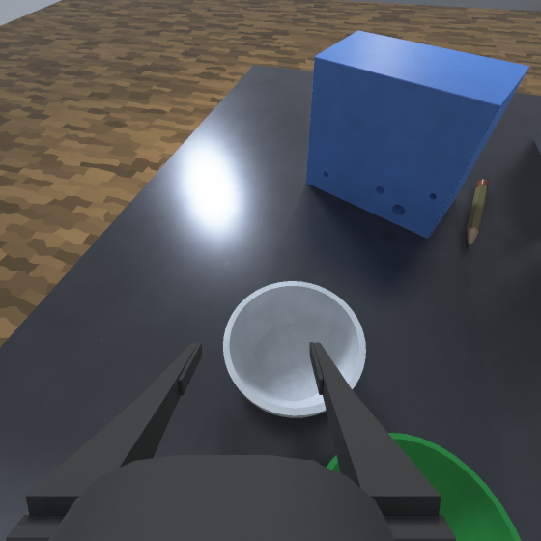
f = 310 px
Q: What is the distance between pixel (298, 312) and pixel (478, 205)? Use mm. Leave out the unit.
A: 218
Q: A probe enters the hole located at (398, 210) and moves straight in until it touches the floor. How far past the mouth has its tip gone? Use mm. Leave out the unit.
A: 12
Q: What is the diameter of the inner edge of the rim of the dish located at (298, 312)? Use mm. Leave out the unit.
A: 83
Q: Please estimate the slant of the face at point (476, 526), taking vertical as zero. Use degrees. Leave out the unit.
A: 41
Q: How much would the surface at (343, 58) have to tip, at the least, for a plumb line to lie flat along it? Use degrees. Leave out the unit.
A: 89
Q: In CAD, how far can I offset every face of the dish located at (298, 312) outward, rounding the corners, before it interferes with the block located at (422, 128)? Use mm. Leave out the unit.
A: 130
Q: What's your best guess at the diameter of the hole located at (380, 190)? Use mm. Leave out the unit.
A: 8
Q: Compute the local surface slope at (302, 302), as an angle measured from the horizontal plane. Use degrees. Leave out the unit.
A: 71
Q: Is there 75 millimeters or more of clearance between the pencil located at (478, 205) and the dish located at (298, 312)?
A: yes
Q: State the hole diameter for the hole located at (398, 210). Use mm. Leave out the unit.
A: 12
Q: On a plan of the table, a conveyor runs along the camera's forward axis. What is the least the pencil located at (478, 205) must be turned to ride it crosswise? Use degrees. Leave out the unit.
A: 62
